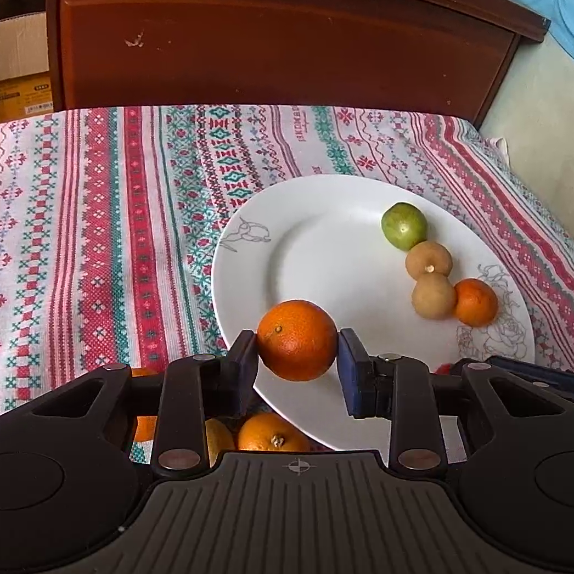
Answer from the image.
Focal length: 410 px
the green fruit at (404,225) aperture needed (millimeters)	29
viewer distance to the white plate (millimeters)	258
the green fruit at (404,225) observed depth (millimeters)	257
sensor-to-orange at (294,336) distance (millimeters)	141
